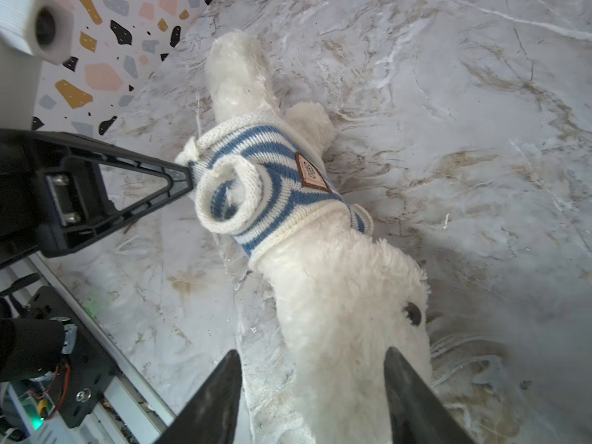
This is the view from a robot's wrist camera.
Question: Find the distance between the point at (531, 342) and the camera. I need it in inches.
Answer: 8.0 inches

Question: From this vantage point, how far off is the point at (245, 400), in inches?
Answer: 10.3 inches

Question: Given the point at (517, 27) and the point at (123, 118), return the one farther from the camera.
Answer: The point at (123, 118)

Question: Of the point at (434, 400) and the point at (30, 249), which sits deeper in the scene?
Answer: The point at (30, 249)

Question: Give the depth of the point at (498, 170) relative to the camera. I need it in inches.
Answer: 10.2 inches

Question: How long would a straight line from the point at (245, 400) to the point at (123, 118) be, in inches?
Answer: 20.7 inches

